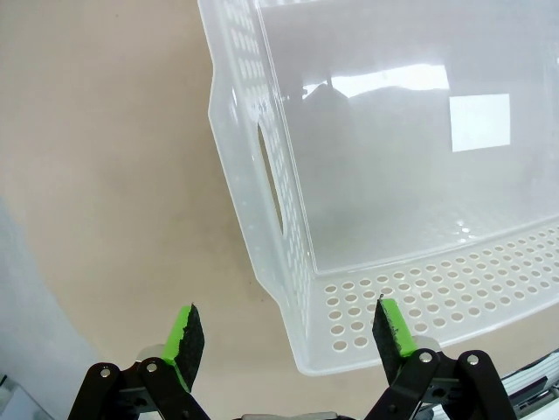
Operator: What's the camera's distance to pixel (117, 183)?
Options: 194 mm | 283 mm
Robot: 194 mm
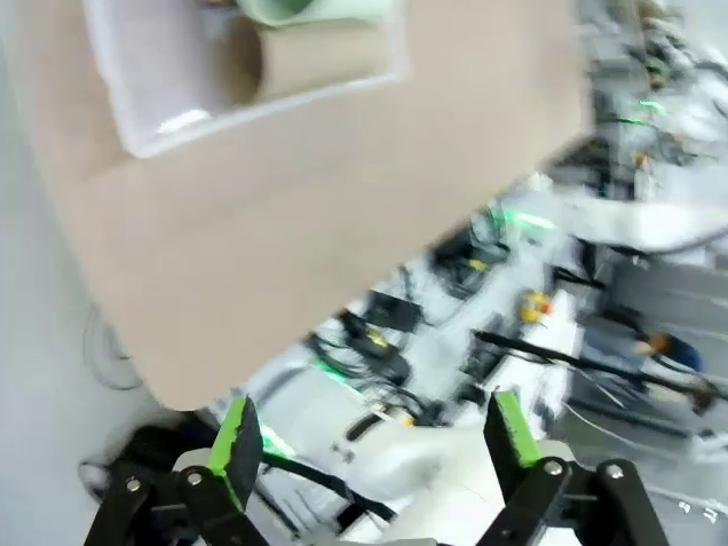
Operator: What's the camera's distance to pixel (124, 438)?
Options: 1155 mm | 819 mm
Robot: 1155 mm
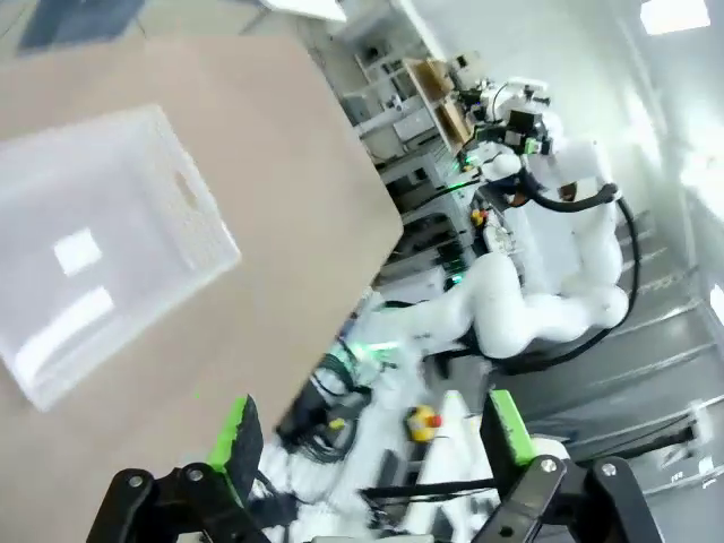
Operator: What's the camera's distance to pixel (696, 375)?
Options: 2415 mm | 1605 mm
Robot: 2415 mm
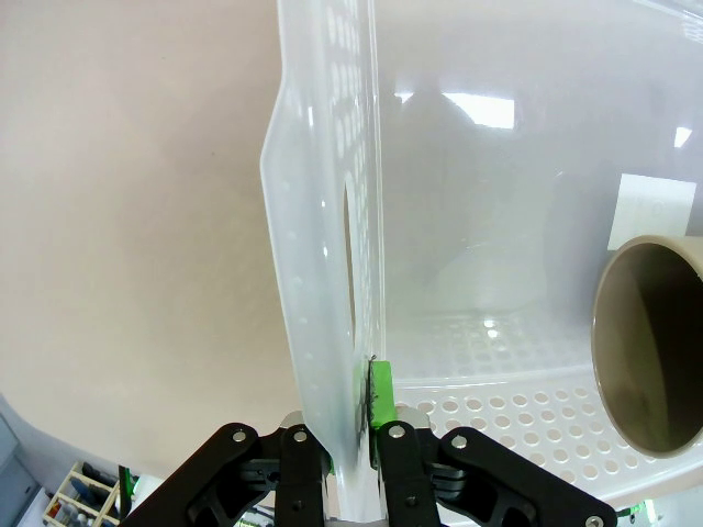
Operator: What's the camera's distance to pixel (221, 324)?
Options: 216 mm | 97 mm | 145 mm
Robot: 216 mm
